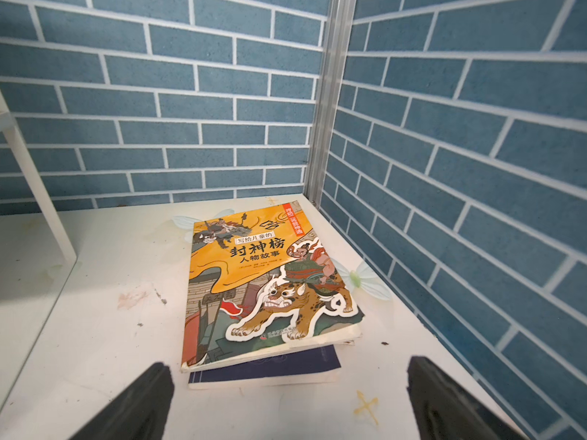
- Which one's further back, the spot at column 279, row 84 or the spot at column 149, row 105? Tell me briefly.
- The farther one is the spot at column 279, row 84.
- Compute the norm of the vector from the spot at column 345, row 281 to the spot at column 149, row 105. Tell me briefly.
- Roughly 40.2 cm in a straight line.
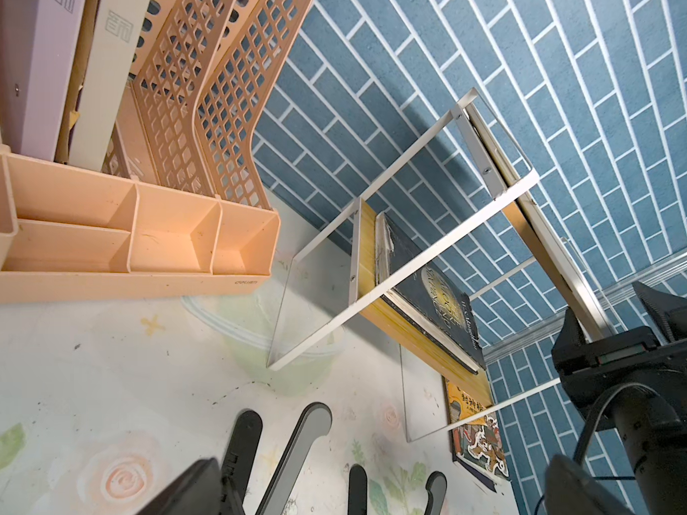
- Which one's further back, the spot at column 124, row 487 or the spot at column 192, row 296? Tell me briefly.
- The farther one is the spot at column 192, row 296.
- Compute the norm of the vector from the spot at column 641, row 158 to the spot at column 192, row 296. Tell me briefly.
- Roughly 80.2 cm in a straight line.
